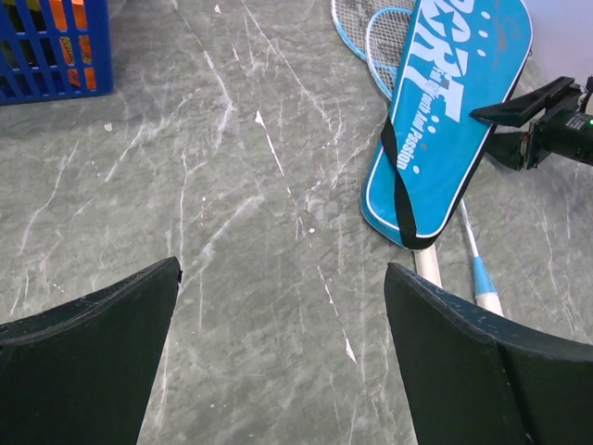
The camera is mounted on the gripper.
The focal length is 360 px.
The distance between the lens and the spot at <199, 206> is 15.7 inches.
The camera is separated from the spot at <186, 119> by 17.2 inches.
The spot at <268, 320> lies at roughly 14.7 inches from the camera.
The segment joining the spot at <199, 206> and the spot at <503, 64> has a length of 22.4 inches.
